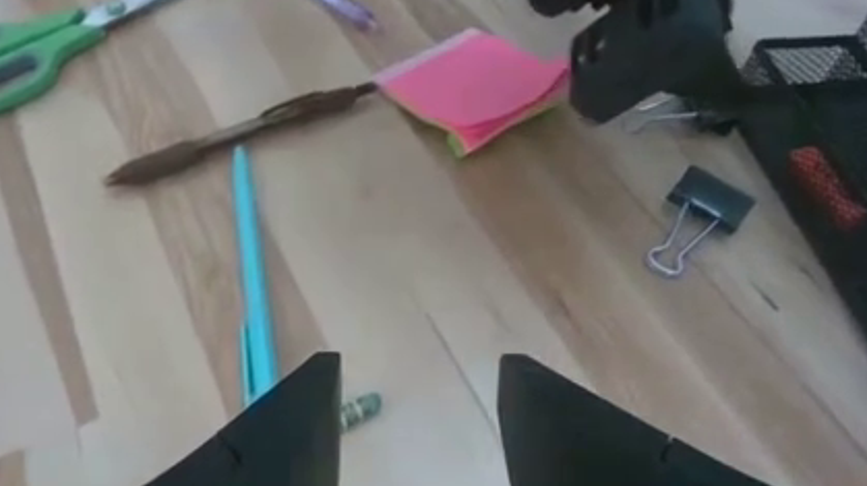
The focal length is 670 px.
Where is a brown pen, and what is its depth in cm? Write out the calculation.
Pixel: (307, 106)
Endpoints: (106, 183), (374, 83)
Size in pixels = √((374 − 106)² + (183 − 83)²) = 286 px
Actual size ≈ 14.3 cm
Distance from the camera = focal length × actual size ÷ size in pixels = 670 × 14.3 ÷ 286 = 33.5 cm
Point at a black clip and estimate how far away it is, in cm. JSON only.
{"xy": [702, 197], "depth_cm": 30.5}
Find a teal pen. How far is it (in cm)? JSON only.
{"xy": [257, 329], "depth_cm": 26.9}
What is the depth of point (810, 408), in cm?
26.2
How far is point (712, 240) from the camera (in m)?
0.31
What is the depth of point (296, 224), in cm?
30.6
